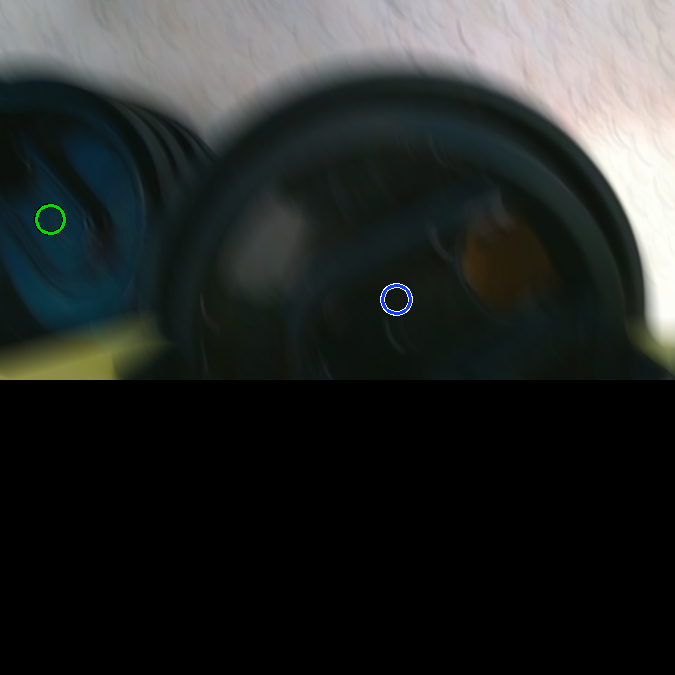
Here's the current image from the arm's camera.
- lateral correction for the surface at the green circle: left
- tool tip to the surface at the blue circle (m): 0.013
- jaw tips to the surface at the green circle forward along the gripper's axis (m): 0.070
